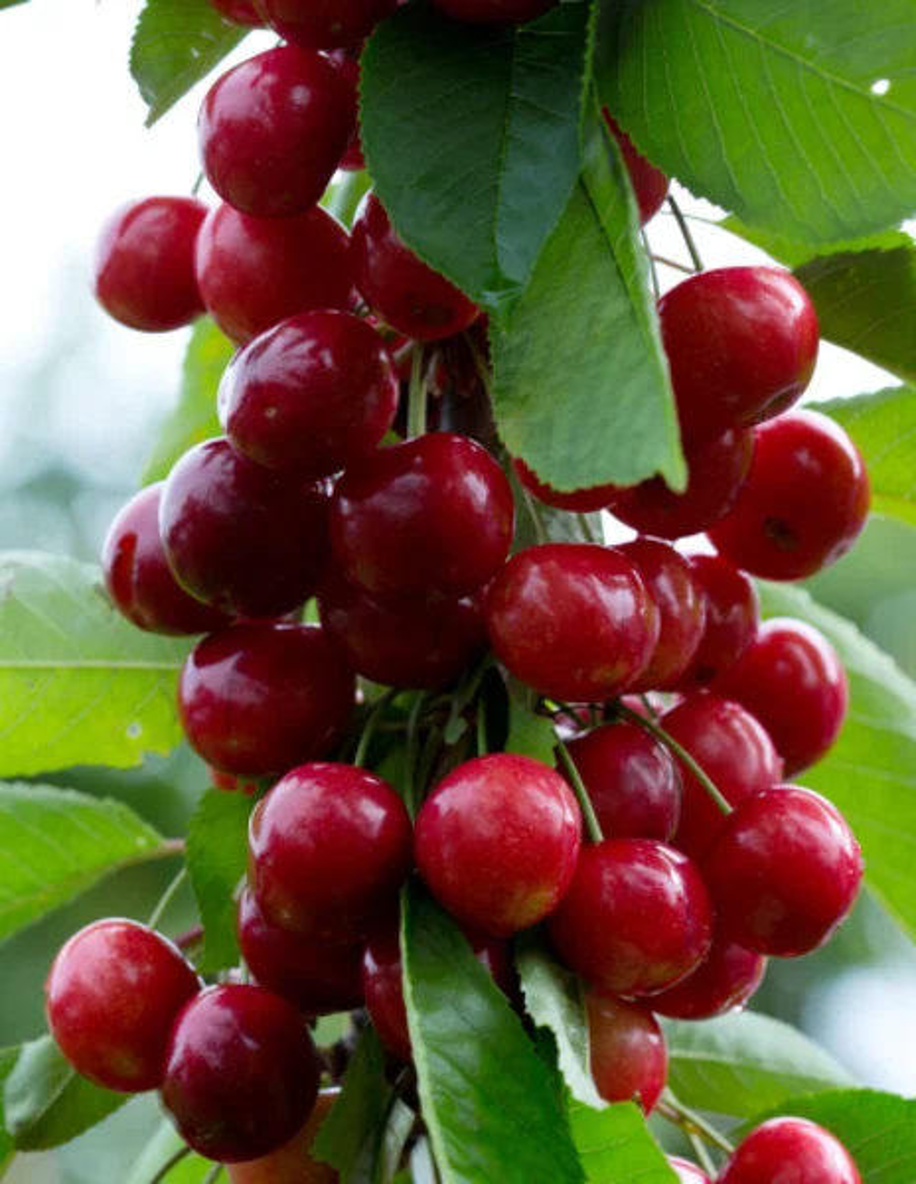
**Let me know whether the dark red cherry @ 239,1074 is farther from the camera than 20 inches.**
No

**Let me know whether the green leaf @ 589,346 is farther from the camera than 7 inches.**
Yes

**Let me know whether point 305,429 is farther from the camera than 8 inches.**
Yes

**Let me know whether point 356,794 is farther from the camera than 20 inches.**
No

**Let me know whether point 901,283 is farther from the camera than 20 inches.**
No

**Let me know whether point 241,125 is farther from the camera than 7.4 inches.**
Yes

